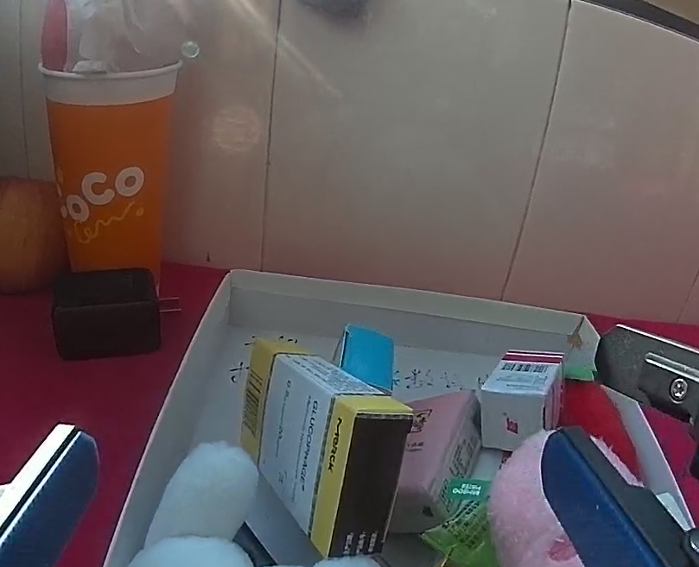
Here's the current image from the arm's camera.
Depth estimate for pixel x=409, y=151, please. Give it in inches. Roughly 14.5 inches from the viewpoint.
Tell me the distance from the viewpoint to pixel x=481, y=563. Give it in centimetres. It's roughly 18.3 centimetres from the lens.
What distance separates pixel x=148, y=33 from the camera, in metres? I'd say 0.242 metres.
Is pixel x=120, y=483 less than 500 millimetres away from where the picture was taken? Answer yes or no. Yes.
